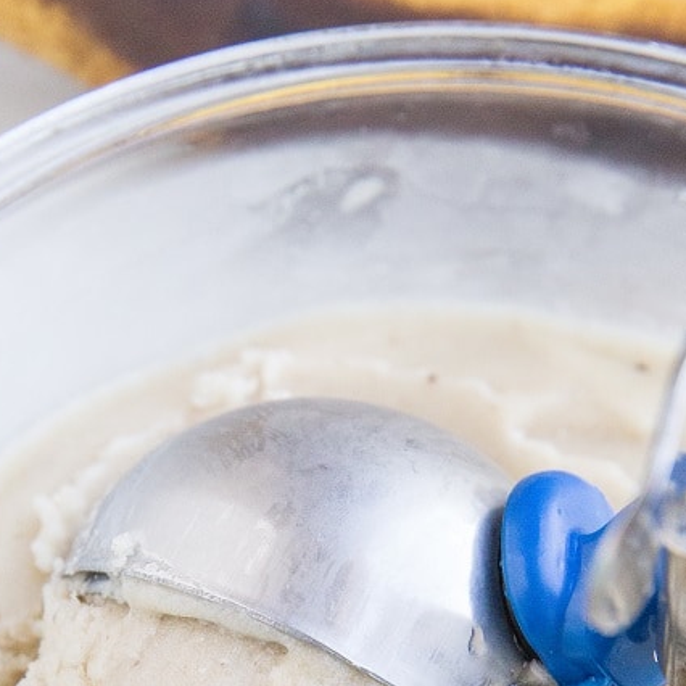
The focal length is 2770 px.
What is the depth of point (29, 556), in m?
0.340
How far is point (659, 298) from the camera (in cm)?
37.2
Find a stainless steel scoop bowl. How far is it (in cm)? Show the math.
Position in the image: (332, 548)
Opposite edges: (136, 466), (528, 659)
Size in pixels = √((528 − 136)² + (659 − 466)²) = 437 px
True size ≈ 4.7 cm
Depth = focal length × true size / size in pixels = 2770 × 4.7 / 437 = 29.8 cm
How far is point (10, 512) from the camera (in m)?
0.347
